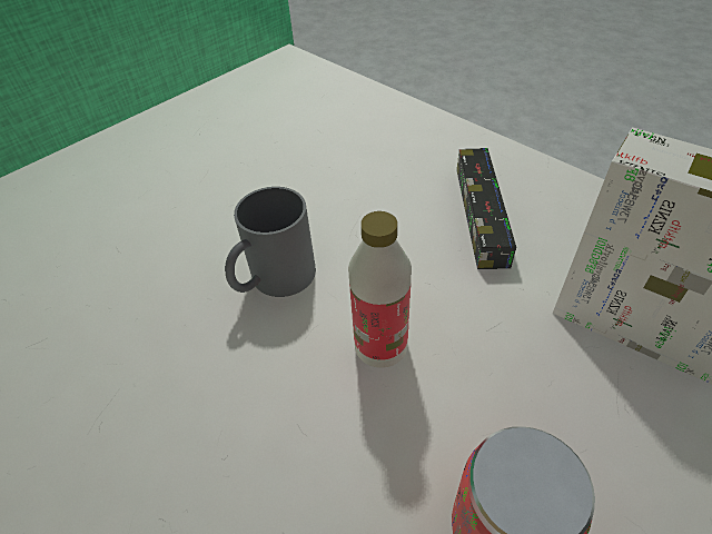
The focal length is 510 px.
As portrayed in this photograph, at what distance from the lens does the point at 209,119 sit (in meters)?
0.863

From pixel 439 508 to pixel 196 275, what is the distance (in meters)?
0.380

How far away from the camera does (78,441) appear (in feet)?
1.600

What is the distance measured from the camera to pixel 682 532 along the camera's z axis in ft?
1.354

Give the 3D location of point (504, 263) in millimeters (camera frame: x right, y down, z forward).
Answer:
(174, -5, 602)

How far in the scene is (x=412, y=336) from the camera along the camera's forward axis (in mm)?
551

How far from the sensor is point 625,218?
0.439 metres

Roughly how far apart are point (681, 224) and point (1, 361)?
671mm

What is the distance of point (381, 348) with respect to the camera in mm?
501

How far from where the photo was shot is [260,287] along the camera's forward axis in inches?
23.42

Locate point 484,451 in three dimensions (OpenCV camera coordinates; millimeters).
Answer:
(90, 128, 359)

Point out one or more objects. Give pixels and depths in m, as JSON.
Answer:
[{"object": "box", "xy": [485, 210], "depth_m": 0.624}, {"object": "bottle", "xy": [379, 292], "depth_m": 0.437}, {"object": "mug", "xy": [274, 251], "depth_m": 0.541}]

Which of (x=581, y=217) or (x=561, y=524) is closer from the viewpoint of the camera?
(x=561, y=524)

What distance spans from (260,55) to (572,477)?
926 mm

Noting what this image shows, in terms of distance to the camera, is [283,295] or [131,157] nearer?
[283,295]

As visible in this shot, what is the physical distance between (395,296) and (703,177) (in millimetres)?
256

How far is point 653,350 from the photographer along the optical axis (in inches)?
20.20

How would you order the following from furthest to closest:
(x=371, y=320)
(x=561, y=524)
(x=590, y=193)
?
(x=590, y=193) → (x=371, y=320) → (x=561, y=524)
